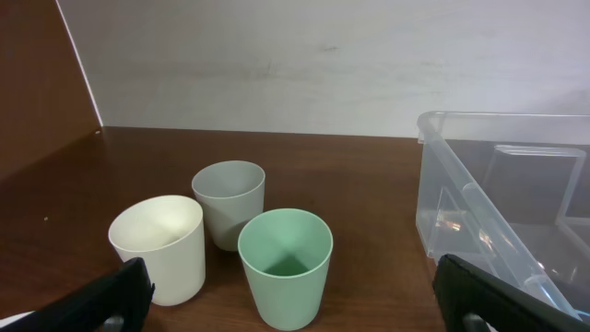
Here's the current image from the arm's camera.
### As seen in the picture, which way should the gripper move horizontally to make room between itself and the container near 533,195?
left

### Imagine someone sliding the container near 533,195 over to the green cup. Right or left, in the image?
left

